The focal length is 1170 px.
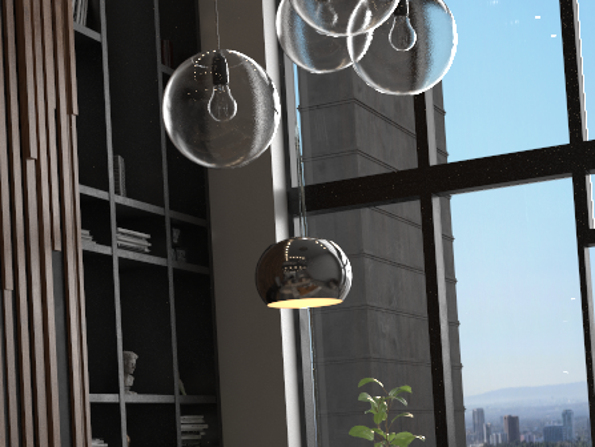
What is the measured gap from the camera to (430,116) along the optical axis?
6627mm

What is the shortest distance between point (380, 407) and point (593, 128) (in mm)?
1927

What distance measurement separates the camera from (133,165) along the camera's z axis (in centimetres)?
660

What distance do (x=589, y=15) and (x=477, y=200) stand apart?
44.7 inches

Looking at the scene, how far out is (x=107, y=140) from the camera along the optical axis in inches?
239

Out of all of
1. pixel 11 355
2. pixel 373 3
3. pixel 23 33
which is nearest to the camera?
pixel 373 3

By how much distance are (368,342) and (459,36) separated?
1.79 meters

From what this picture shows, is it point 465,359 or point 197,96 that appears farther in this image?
point 465,359

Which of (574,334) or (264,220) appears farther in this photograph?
(264,220)

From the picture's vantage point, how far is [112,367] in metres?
5.87

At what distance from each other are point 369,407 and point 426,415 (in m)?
0.35

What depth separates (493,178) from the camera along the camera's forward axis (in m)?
6.33

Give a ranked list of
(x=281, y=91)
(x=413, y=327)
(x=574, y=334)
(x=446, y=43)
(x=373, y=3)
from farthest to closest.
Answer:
1. (x=281, y=91)
2. (x=413, y=327)
3. (x=574, y=334)
4. (x=446, y=43)
5. (x=373, y=3)

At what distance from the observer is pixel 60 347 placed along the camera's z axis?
5236 mm

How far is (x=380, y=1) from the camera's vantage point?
228 cm

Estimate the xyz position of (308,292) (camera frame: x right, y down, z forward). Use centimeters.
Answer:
(3, 22, 372)

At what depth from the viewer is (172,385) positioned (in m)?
6.30

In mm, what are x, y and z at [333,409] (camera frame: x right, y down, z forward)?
(207, 1074, 6673)

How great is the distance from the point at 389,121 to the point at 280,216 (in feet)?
2.71

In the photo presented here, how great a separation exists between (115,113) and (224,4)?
96 centimetres

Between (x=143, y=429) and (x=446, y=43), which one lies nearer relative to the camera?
(x=446, y=43)

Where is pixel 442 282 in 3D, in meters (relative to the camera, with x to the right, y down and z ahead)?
(0.81, 0.33, 6.46)

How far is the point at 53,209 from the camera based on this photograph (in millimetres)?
5324
